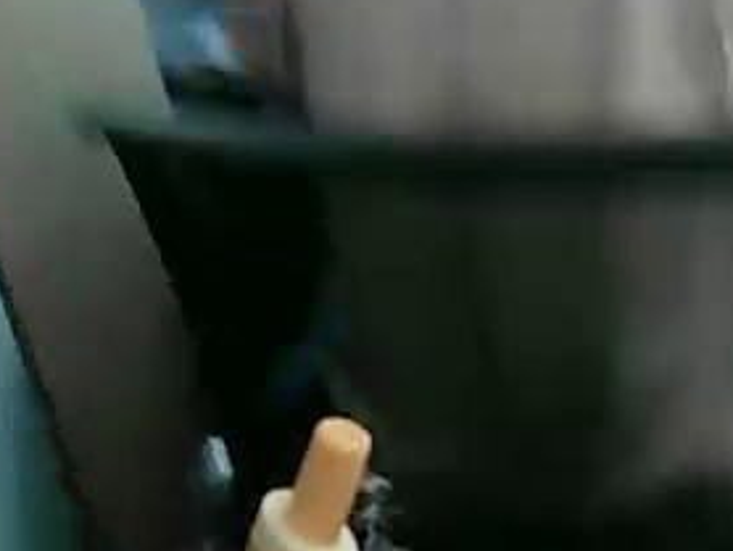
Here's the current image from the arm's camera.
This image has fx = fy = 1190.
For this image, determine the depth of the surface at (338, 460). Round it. 13 centimeters
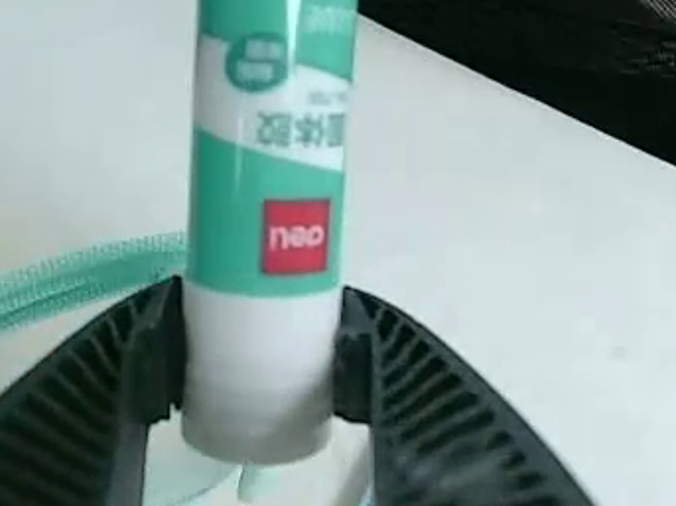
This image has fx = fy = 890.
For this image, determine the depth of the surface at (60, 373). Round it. 11 centimeters
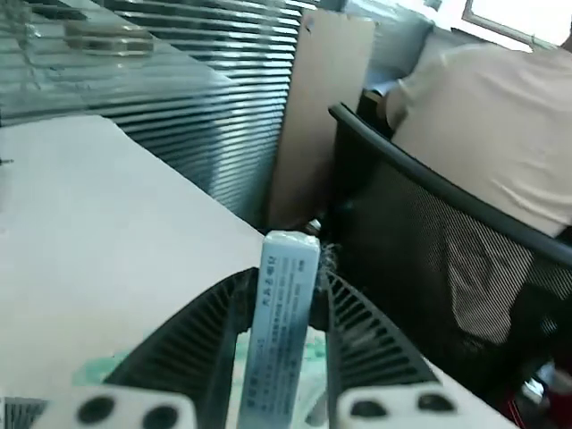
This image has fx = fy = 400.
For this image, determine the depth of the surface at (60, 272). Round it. 43 centimeters
